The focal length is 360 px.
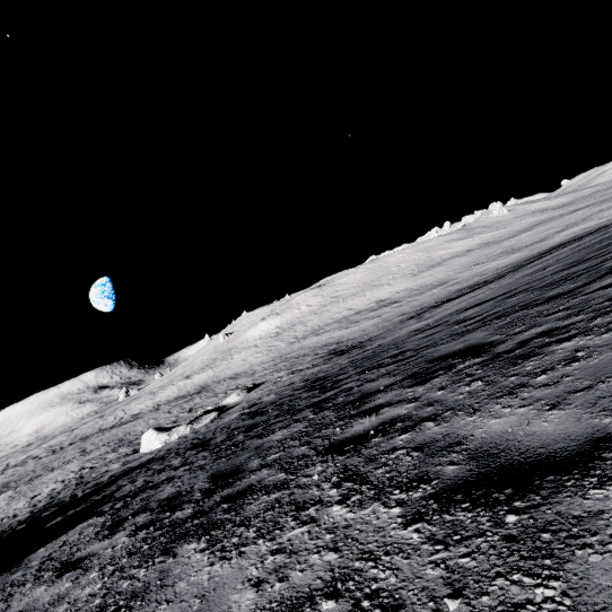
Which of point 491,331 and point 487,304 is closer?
point 491,331

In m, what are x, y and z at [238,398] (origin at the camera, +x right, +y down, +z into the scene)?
(-4.93, 6.90, 27.10)

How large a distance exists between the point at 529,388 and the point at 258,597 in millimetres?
2532

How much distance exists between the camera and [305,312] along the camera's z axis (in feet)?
232

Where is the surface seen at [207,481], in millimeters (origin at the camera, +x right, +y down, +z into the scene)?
(-1475, 2656, 5509)

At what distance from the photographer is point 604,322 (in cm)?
368

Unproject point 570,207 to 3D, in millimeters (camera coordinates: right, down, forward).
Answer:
(48773, -18026, 63943)

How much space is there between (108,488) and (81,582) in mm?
9813

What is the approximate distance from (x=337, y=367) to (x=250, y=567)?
1348 cm

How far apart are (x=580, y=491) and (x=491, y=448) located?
29.5 inches

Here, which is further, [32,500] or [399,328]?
[32,500]

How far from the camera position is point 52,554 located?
576 centimetres

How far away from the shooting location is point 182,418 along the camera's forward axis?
102ft

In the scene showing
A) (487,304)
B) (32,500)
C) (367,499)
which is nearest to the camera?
(367,499)

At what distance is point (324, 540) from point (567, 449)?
60.3 inches

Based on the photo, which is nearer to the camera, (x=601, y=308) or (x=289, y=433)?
(x=601, y=308)

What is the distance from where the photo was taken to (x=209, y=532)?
335cm

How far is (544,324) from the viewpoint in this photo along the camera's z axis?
4841mm

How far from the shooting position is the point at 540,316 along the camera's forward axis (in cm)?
546

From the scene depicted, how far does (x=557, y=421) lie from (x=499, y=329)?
4203 millimetres

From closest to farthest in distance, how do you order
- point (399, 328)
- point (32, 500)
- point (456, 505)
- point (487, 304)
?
point (456, 505) → point (487, 304) → point (399, 328) → point (32, 500)

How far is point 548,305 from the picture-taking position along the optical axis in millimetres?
6032

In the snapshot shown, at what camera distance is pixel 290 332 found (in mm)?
62116
